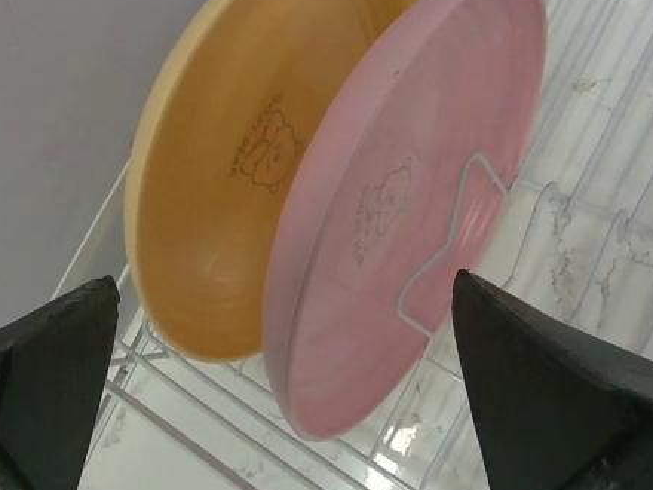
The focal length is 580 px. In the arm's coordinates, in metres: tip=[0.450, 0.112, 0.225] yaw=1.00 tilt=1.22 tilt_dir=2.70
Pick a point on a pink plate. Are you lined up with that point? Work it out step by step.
Pink plate: pixel (444, 89)
Where the gripper would land if it went straight down: (316, 307)
Error right in the picture ≈ 0.041 m
Error up in the picture ≈ 0.093 m
Picture right, in the arm's axes = (cos(yaw), sin(yaw)) = (cos(1.00), sin(1.00)) = (0.540, 0.841)
Picture up, in the arm's axes = (-sin(yaw), cos(yaw)) = (-0.841, 0.540)
Move = error right × picture right + error up × picture up = 0.041 × (0.540, 0.841) + 0.093 × (-0.841, 0.540) = (-0.056, 0.085) m
Goal = tip + move = (0.450, 0.112) + (-0.056, 0.085) = (0.394, 0.197) m
Distance to move = √((-0.056)² + 0.085²) = 0.102 m
Lined up (within 0.02 m)? 0.102 ≥ 0.02, so no
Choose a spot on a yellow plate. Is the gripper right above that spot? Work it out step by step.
Yellow plate: pixel (245, 88)
Where the gripper would land if it went straight down: (316, 307)
Error right in the picture ≈ -0.036 m
Error up in the picture ≈ 0.097 m
Picture right, in the arm's axes = (cos(yaw), sin(yaw)) = (cos(1.00), sin(1.00)) = (0.540, 0.841)
Picture up, in the arm's axes = (-sin(yaw), cos(yaw)) = (-0.841, 0.540)
Move = error right × picture right + error up × picture up = -0.036 × (0.540, 0.841) + 0.097 × (-0.841, 0.540) = (-0.101, 0.022) m
Goal = tip + move = (0.450, 0.112) + (-0.101, 0.022) = (0.349, 0.134) m
Distance to move = √((-0.101)² + 0.022²) = 0.103 m
Lined up (within 0.02 m)? 0.103 ≥ 0.02, so no
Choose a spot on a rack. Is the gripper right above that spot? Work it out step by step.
Rack: pixel (625, 238)
Where the gripper would land if it went straight down: (316, 307)
Error right in the picture ≈ 0.122 m
Error up in the picture ≈ 0.057 m
Picture right, in the arm's axes = (cos(yaw), sin(yaw)) = (cos(1.00), sin(1.00)) = (0.540, 0.841)
Picture up, in the arm's axes = (-sin(yaw), cos(yaw)) = (-0.841, 0.540)
Move = error right × picture right + error up × picture up = 0.122 × (0.540, 0.841) + 0.057 × (-0.841, 0.540) = (0.018, 0.133) m
Goal = tip + move = (0.450, 0.112) + (0.018, 0.133) = (0.468, 0.245) m
Distance to move = √(0.018² + 0.133²) = 0.134 m
Lined up (within 0.02 m)? 0.134 ≥ 0.02, so no
